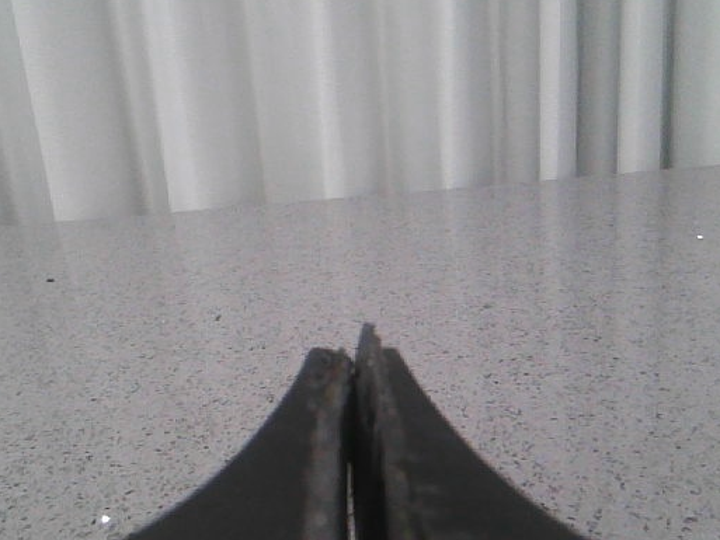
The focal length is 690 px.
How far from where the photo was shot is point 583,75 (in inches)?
29.00

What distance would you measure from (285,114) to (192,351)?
38.8 centimetres

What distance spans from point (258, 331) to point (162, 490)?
150 millimetres

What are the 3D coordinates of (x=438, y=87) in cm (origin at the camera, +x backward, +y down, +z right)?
(-72.2, -19.3, 8.3)

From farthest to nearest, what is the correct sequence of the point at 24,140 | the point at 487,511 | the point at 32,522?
the point at 24,140 > the point at 32,522 > the point at 487,511

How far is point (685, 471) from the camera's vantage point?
27.0 centimetres

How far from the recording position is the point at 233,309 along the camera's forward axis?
465mm

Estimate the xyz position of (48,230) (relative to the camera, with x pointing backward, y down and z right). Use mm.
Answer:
(-722, -41, -326)

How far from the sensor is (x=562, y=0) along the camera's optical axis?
0.695 meters

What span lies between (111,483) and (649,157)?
2.169 ft

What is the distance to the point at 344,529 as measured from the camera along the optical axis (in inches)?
2.82

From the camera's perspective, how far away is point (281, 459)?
0.268 feet

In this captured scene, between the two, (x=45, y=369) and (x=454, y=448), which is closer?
(x=454, y=448)

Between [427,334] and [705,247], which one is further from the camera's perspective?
[705,247]

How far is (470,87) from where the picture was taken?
722 mm

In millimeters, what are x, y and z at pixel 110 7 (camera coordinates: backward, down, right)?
(-702, -271, -258)

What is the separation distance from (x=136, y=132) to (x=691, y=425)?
62.5cm

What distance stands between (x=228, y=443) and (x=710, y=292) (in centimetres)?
30.3

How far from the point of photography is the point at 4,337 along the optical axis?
0.454 meters

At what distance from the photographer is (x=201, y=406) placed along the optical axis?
34.8 cm

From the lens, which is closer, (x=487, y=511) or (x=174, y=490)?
(x=487, y=511)

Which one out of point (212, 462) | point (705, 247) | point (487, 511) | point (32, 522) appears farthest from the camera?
point (705, 247)

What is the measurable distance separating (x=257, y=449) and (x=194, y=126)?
0.676m
